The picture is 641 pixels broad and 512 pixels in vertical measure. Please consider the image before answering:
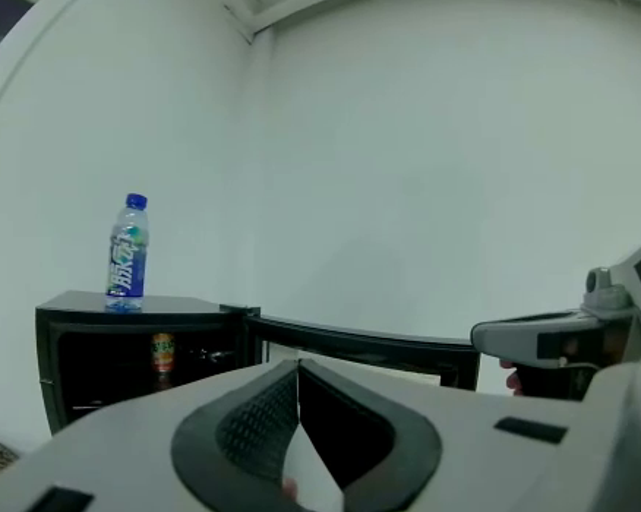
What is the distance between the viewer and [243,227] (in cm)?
88.2

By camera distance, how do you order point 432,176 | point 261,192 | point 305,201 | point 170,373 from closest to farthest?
point 170,373 < point 432,176 < point 305,201 < point 261,192

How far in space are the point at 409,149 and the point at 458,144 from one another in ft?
0.553

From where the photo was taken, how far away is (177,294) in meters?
0.700

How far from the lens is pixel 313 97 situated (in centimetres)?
87.9

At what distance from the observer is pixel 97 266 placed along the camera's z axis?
1.470ft

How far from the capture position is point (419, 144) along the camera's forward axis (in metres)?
0.683

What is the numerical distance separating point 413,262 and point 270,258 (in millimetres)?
526

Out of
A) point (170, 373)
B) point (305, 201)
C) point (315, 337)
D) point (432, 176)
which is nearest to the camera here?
point (315, 337)

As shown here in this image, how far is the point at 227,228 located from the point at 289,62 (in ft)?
3.318

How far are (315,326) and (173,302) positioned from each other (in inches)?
14.81

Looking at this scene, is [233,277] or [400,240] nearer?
[400,240]

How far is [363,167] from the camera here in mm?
755

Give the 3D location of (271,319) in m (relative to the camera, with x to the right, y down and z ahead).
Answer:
(-0.090, 0.120, 0.396)

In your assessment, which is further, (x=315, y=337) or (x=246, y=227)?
(x=246, y=227)

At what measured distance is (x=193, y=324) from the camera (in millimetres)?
359

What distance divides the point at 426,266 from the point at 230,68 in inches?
54.02

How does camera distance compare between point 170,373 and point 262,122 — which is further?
point 262,122

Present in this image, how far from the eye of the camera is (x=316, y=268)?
0.781 m

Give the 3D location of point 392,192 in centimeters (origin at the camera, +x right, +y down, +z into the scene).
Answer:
(24.3, -20.9, 70.7)

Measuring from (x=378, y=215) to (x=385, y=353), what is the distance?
0.524 meters

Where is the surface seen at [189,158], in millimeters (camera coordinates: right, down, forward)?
(-520, -394, 743)

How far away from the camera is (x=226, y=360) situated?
41.8 cm
